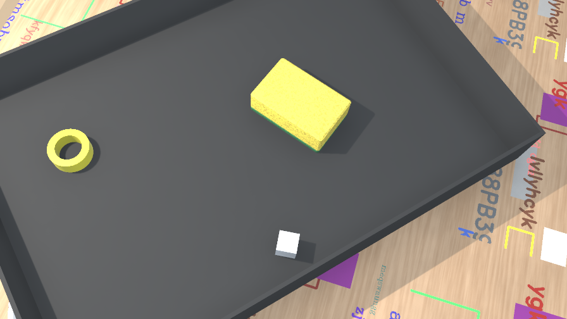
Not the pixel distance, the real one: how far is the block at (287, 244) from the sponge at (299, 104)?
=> about 174 millimetres
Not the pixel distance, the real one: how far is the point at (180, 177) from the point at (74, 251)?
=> about 147 millimetres
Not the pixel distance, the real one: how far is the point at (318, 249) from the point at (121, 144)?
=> about 277 millimetres
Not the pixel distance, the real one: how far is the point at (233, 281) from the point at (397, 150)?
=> about 265 millimetres
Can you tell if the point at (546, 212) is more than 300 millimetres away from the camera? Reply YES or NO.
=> YES
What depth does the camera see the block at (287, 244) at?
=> about 634 millimetres
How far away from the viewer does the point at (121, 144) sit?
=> about 696 millimetres
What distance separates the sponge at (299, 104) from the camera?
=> about 690 millimetres
